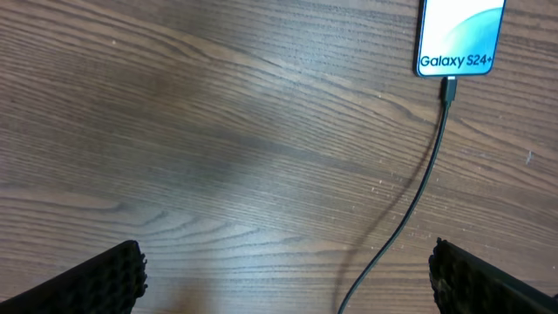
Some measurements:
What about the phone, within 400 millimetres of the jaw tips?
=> Yep
